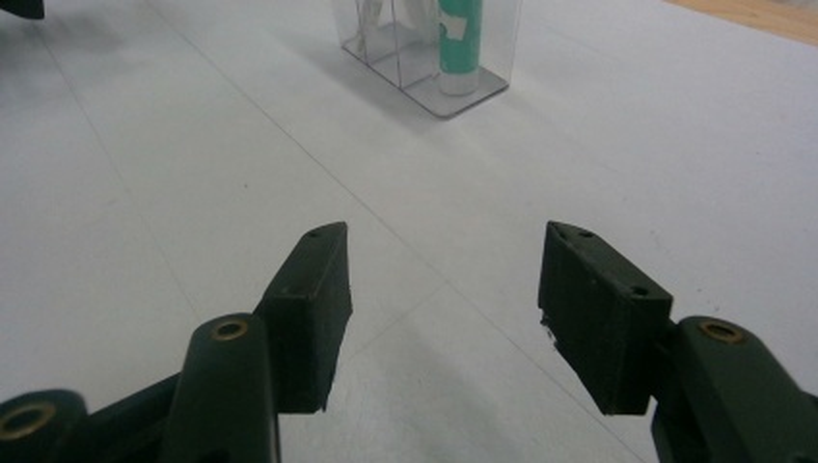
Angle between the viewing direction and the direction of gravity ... 39 degrees
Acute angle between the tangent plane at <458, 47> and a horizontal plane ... 89 degrees
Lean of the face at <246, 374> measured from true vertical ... 59 degrees
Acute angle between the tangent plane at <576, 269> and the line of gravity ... 10 degrees
